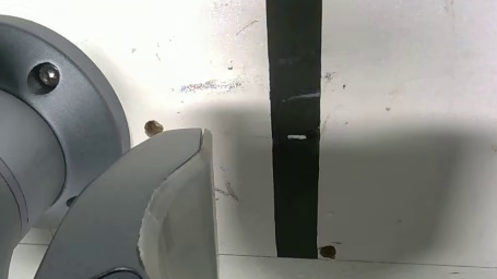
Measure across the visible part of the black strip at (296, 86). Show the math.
Physical size: about 2.0 cm
Endpoints: (269, 86), (320, 87)
Size in pixels = sqrt((320 - 269)^2 + (87 - 86)^2) = 51 px
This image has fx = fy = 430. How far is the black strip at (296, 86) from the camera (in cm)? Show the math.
Depth = focal length * physical size / size in pixels = 430 * 2.0 / 51 = 16.9 cm
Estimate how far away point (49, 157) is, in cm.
17.1
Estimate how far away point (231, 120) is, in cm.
18.3
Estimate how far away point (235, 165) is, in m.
0.194
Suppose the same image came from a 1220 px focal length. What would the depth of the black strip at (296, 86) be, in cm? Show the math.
Depth = focal length * physical size / size in pixels = 1220 * 2.0 / 51 = 47.8 cm
